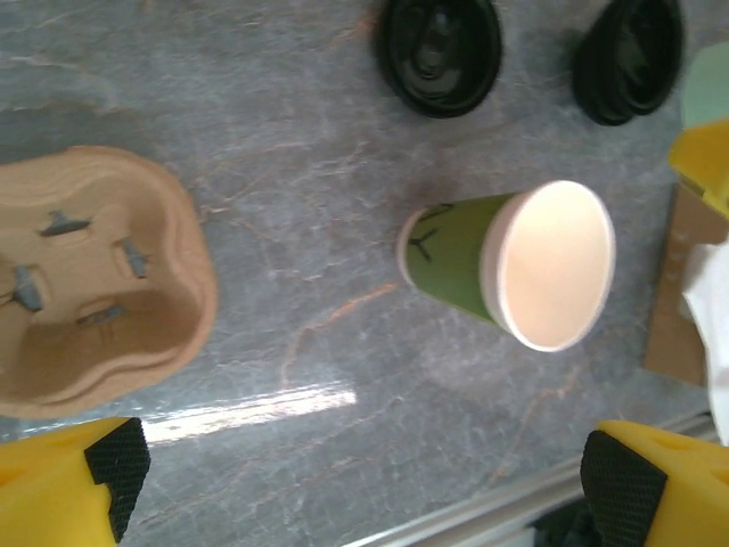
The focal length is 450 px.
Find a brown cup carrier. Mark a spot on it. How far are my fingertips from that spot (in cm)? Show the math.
Where the fingertips would meet: at (364, 440), depth ≈ 9.4 cm
Brown cup carrier: at (109, 287), depth ≈ 22.6 cm
Forward = object depth - fingertip depth = 22.6 - 9.4 = 13.2 cm
Right of the fingertips ≈ -12.8 cm
Down from the fingertips ≈ -2.8 cm
Straight-line distance = sqrt(forward^2 + right^2 + down^2) = sqrt(13.2^2 + (-12.8)^2 + (-2.8)^2) = 18.6 cm
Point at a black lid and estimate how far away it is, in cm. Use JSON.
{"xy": [439, 46], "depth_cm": 30.0}
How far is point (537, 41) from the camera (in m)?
0.349
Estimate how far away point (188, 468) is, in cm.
26.2
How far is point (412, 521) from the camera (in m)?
0.354
